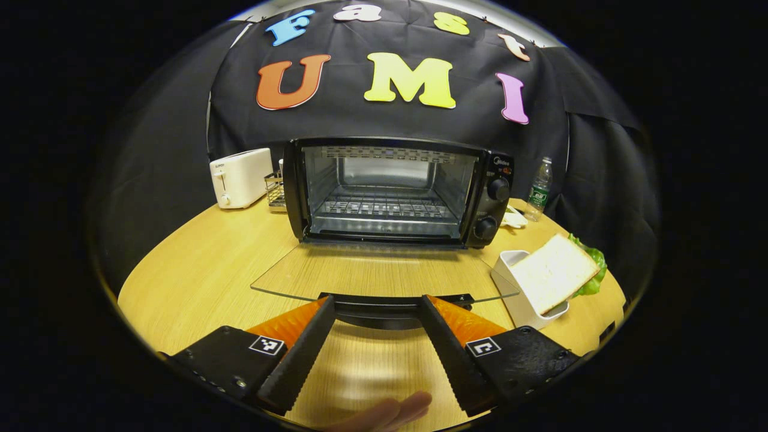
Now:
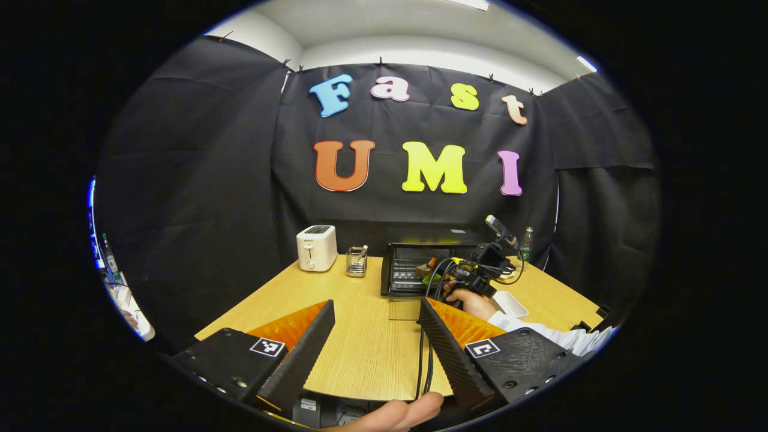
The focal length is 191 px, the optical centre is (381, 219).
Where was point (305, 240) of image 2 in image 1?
[216, 166]
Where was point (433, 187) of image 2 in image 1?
[408, 97]
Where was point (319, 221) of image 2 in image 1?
[256, 146]
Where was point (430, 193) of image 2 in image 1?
[404, 105]
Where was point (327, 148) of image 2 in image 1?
[273, 69]
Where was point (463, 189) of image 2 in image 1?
[450, 104]
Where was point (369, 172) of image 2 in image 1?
[321, 83]
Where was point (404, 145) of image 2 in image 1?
[370, 56]
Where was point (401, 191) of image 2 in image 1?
[362, 101]
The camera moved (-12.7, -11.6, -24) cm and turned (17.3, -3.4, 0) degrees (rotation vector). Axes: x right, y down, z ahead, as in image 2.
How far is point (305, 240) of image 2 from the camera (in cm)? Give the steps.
Same point in image 1: (216, 166)
Lens distortion: too large to triangulate
Depth ~ 62.4 cm
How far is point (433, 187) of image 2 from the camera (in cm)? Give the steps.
Same point in image 1: (408, 97)
Lens distortion: too large to triangulate
Depth ~ 89.5 cm
